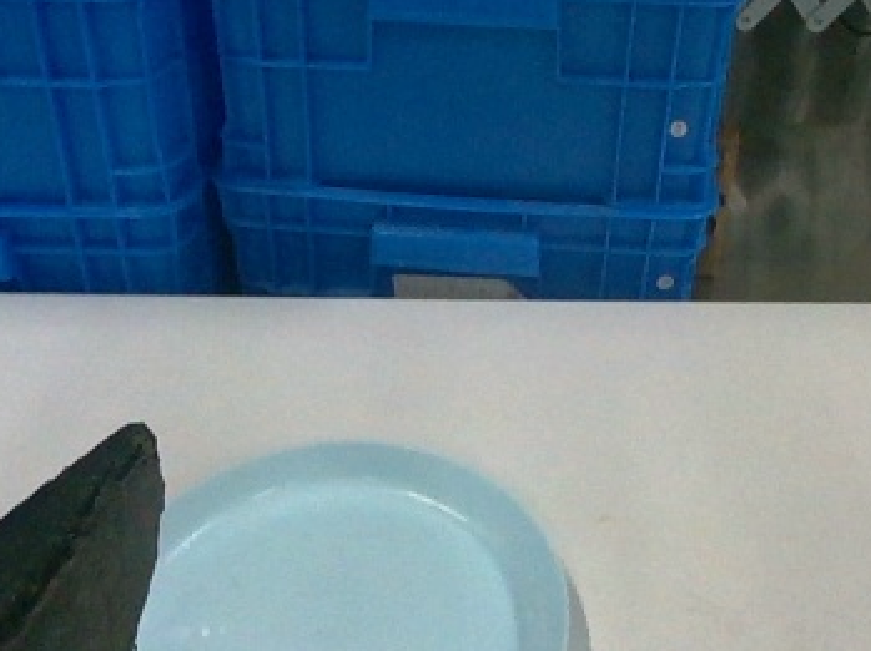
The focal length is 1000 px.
Do we move right or left to line up with the blue tray?
Left
fingertips to the blue tray, forward component along the tool axis only? Report lengths in cm. No need to be exact.
Around 18cm
Up or down, going by the wrist camera, to point the end effector at the blue tray?
Down
